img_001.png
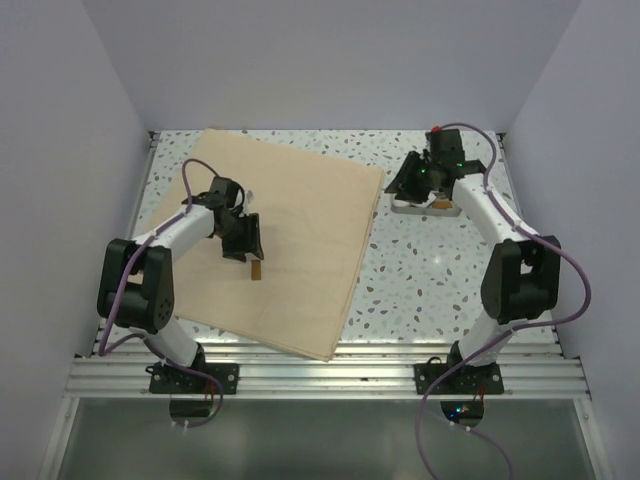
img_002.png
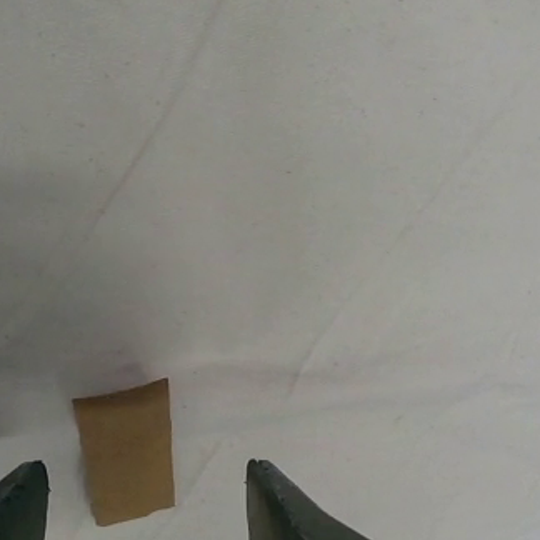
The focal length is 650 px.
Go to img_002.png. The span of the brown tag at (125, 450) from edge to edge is 25 millimetres.
